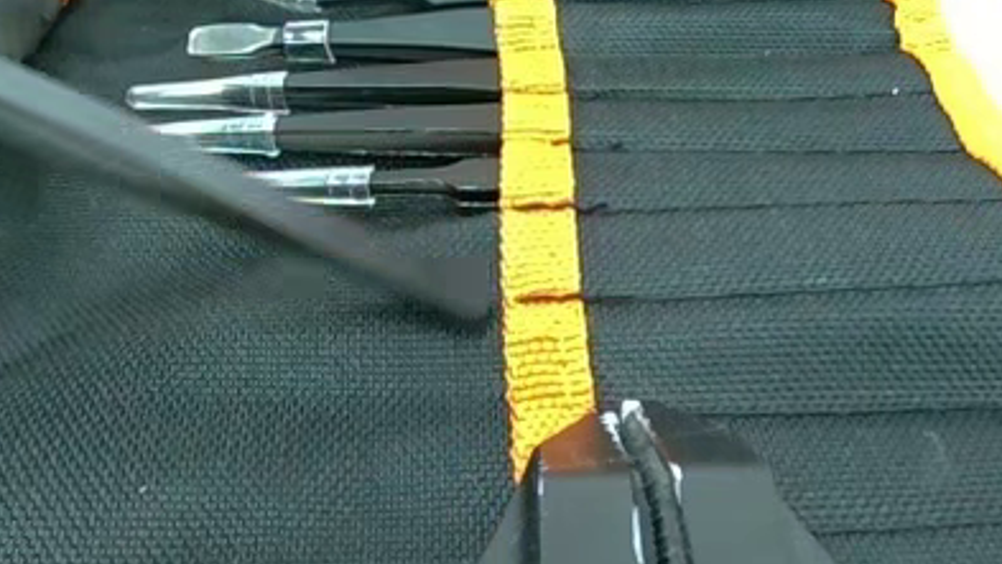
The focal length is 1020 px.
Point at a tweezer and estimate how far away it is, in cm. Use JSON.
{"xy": [439, 34], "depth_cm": 16.7}
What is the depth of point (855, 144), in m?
0.15
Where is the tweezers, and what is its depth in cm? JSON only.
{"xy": [467, 80], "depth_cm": 15.8}
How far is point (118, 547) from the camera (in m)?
0.11
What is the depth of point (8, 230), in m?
0.14
